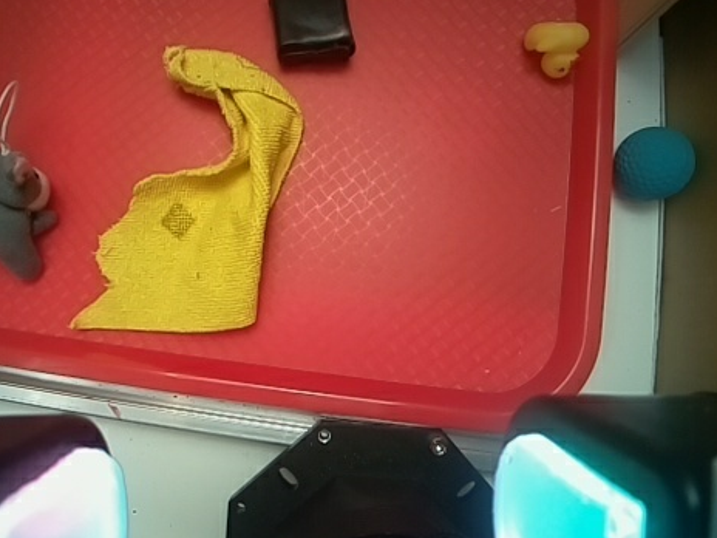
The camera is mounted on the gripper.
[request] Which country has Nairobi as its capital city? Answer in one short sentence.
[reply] Nairobi is the capital city of Kenya.
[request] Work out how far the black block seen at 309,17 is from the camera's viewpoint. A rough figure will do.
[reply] 27 cm, roughly.
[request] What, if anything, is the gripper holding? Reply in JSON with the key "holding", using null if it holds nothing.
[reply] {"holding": null}
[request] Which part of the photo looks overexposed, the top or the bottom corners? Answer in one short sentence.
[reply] The bottom corners look overexposed, with bright glowing patches.
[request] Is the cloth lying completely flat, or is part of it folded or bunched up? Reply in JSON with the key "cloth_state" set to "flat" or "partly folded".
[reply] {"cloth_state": "partly folded"}
